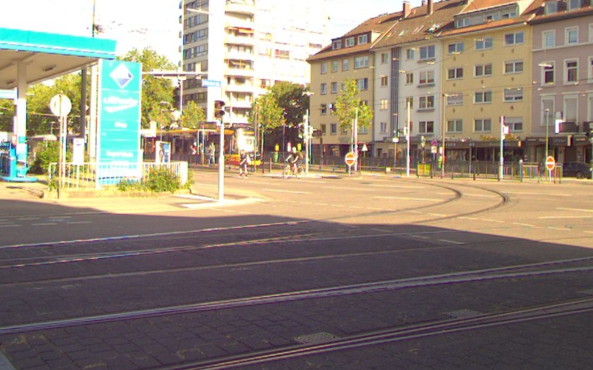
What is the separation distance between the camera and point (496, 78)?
6935cm

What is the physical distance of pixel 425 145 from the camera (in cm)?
7785

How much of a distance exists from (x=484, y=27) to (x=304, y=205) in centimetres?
5966

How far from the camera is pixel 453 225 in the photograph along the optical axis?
40.7 feet

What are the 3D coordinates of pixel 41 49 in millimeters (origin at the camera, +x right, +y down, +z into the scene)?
(-9507, -4815, 22910)

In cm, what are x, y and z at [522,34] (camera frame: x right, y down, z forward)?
(2198, -1438, 6697)

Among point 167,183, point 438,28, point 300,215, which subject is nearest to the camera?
point 300,215

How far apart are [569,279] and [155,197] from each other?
1218 cm

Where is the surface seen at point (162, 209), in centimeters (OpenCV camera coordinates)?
(-311, 55, 1469)

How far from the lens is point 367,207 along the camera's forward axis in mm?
15611

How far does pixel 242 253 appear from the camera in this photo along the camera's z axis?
8.33 meters

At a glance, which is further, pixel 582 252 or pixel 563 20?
pixel 563 20

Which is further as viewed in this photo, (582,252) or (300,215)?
(300,215)

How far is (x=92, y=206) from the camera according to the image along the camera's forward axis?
15.1 metres

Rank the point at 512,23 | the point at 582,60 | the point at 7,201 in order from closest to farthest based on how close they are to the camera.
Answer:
1. the point at 7,201
2. the point at 582,60
3. the point at 512,23

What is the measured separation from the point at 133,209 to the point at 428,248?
7.90 meters

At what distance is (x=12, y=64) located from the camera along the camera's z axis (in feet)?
88.8

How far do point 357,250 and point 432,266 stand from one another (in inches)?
46.9

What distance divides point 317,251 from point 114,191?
36.0ft

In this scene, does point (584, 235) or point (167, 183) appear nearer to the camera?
point (584, 235)

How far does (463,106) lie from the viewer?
72595 millimetres

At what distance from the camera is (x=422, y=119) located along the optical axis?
76965 millimetres

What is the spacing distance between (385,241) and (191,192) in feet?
34.5
